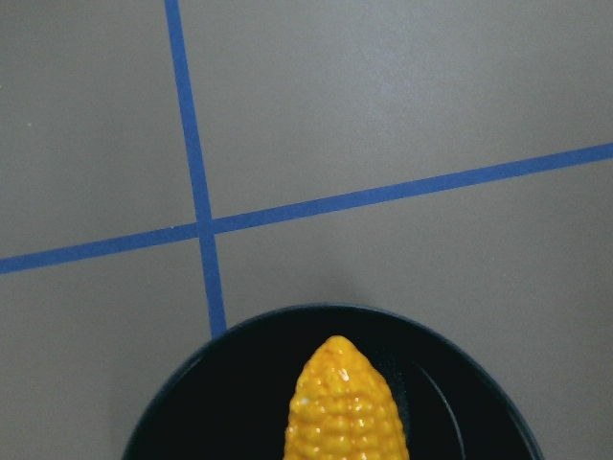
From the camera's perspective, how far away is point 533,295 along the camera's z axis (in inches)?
10.10

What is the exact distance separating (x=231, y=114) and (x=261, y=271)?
10.4 cm

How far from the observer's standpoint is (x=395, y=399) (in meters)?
0.233

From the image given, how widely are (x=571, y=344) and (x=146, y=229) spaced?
257 mm

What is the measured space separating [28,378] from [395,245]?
22.6 centimetres

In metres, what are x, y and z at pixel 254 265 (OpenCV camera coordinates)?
(-0.031, 0.022, 0.263)

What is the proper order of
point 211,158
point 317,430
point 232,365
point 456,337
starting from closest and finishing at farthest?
point 317,430
point 232,365
point 456,337
point 211,158

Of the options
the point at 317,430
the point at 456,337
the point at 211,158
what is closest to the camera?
the point at 317,430

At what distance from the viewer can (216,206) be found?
27.2cm

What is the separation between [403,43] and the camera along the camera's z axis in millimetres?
293

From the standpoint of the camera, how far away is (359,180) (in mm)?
273

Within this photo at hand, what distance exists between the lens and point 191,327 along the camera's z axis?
0.257 metres

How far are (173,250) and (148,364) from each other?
67mm

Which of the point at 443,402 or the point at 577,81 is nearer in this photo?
the point at 443,402

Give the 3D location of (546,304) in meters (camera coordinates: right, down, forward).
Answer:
(0.139, 0.044, 0.255)

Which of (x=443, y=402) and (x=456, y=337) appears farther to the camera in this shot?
(x=456, y=337)

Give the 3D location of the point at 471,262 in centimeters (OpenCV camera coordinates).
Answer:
(9.8, 2.0, 26.1)

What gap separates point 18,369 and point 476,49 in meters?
0.344

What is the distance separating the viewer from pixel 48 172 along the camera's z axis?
279mm

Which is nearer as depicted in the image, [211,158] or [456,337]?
[456,337]

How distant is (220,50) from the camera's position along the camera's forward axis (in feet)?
0.966

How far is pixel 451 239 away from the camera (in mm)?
264

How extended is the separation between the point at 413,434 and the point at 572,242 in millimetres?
146
